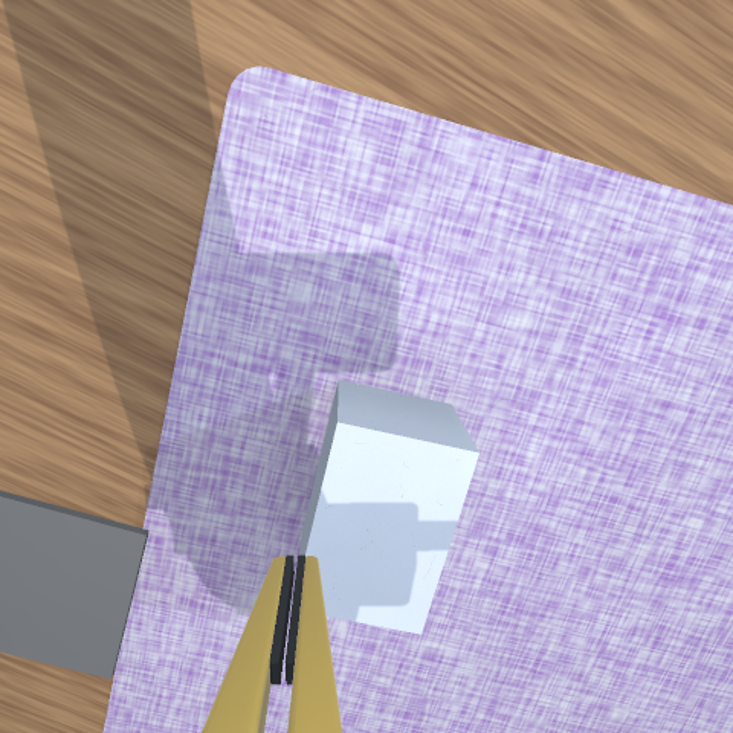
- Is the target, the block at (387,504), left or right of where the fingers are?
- Right!
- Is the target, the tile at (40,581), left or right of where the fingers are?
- Left!
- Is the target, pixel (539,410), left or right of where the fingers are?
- Right!
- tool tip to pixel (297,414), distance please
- About 12.1cm straight-line.
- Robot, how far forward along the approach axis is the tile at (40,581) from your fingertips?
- Approx. 11.7cm.
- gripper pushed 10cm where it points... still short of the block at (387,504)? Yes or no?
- no
